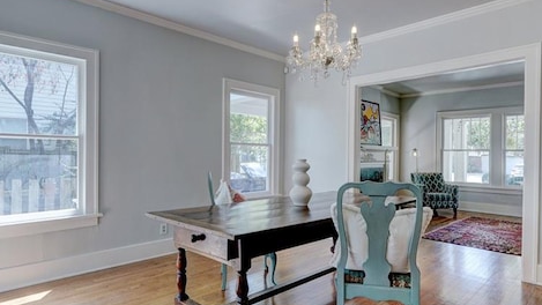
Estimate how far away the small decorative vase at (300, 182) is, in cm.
271.3
